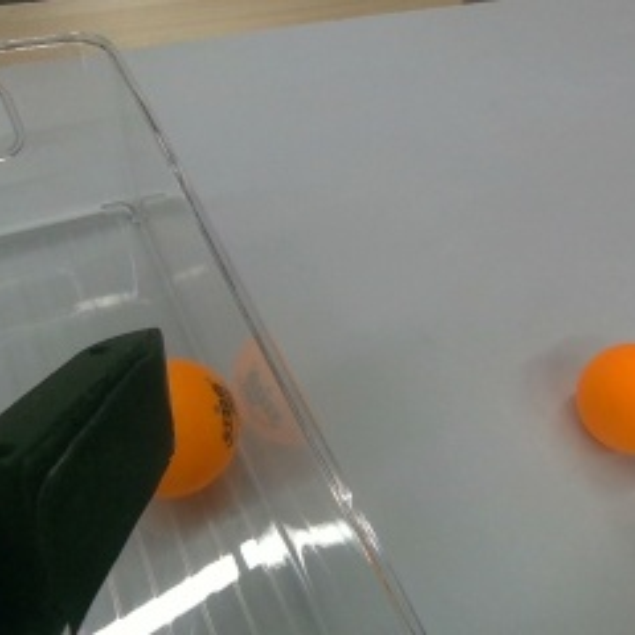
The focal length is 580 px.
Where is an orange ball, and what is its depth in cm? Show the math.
Pixel: (625, 387)
Edges: (615, 448), (633, 344)
Apparent size = √((633 − 615)² + (448 − 344)²) = 106 px
Actual size ≈ 3.7 cm
Depth = focal length × actual size ÷ apparent size = 580 × 3.7 ÷ 106 = 20.2 cm
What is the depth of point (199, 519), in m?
0.182
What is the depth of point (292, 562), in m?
0.179
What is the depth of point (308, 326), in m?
0.230
